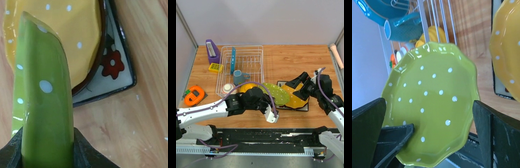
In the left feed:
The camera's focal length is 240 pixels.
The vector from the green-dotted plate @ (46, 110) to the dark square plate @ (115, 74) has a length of 8.5 in.
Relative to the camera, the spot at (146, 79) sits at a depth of 12.0 in.
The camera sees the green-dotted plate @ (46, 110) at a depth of 4.1 in.
